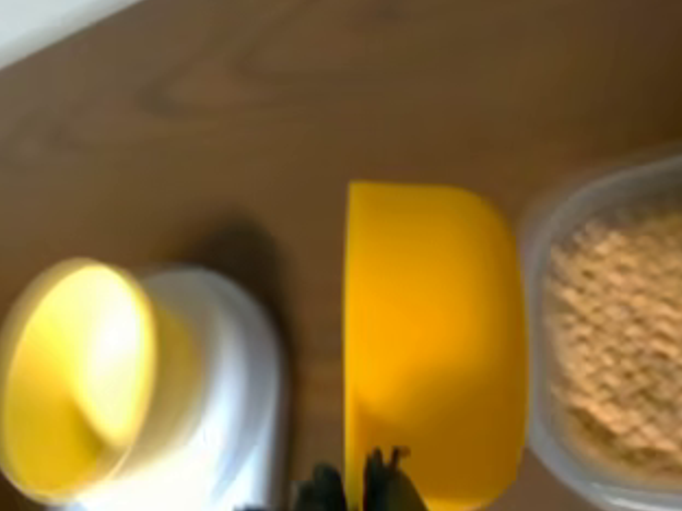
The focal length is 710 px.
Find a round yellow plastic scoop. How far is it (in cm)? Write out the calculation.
Location: (436, 309)
Edge pixels: (346, 349), (525, 349)
Apparent size = 525 - 346 = 179 px
Real size ≈ 3.0 cm
Depth = focal length * real size / apparent size = 710 * 3.0 / 179 = 11.9 cm
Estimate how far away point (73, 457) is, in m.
0.382
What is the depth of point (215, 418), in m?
0.355
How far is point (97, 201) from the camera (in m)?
0.529
